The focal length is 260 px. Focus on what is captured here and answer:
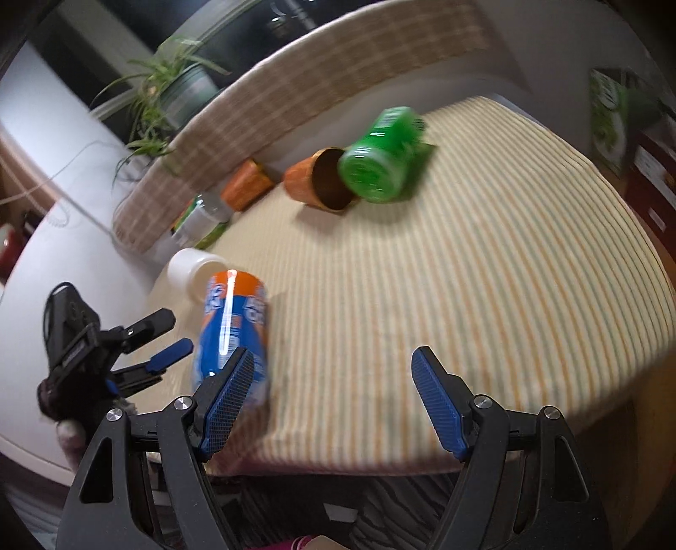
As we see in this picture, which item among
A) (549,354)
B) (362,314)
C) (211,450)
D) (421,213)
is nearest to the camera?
(211,450)

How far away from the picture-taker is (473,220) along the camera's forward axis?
0.637 feet

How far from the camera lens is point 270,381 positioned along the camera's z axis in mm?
219

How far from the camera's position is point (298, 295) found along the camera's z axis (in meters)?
0.258

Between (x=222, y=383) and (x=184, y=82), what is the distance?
60.7cm

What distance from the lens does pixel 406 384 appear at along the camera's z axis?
160 mm

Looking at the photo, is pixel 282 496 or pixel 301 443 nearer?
pixel 301 443

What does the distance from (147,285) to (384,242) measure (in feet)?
2.236

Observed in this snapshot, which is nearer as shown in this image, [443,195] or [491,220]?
[491,220]

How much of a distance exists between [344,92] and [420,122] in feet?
0.530

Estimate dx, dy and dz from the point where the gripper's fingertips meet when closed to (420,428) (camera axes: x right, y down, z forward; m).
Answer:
(0.054, 0.056, 0.009)

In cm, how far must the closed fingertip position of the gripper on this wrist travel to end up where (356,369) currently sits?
6.5

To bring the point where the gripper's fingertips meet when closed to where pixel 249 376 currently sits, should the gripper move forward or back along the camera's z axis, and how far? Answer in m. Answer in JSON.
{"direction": "back", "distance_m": 0.025}

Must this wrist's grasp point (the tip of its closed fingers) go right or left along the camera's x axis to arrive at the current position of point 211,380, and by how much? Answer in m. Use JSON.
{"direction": "left", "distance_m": 0.047}

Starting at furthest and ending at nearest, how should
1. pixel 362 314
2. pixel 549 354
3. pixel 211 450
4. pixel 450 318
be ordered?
pixel 362 314 → pixel 450 318 → pixel 549 354 → pixel 211 450

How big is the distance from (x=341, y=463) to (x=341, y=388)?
58 millimetres

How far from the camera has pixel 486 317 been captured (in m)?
0.152

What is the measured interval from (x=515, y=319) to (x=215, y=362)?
219mm

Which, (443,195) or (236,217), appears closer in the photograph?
(443,195)

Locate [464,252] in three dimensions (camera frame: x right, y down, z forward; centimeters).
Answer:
(10.4, -2.3, 18.5)

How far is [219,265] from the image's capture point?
0.988 ft

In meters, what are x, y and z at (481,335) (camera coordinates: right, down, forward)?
(0.097, 0.036, 0.149)

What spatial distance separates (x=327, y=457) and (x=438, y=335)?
11.8cm

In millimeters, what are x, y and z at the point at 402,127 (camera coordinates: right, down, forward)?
(76, -167, 239)

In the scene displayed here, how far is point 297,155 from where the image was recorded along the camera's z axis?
0.424 m

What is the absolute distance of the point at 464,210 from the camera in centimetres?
20.4

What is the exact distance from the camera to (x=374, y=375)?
0.572 ft
